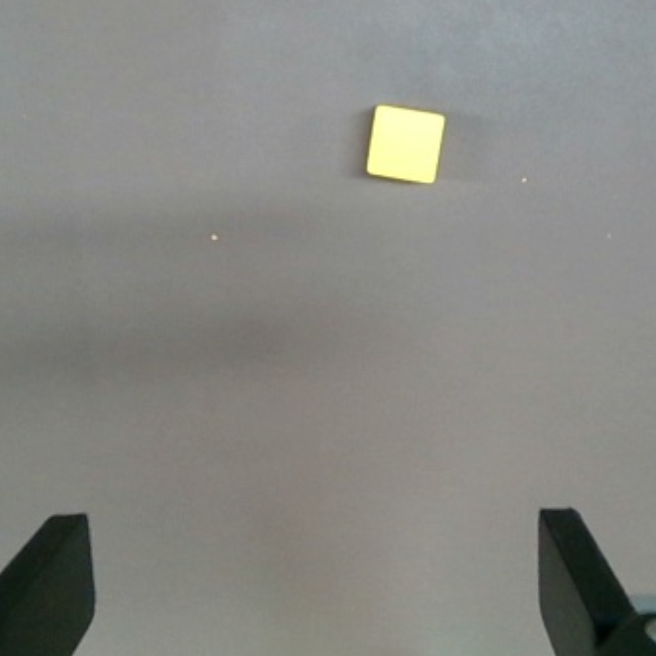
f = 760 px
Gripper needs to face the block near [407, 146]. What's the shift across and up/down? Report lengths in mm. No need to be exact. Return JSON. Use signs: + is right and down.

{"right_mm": 45, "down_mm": -88}

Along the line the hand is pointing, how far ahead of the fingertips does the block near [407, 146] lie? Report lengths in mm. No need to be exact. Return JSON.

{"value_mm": 401}

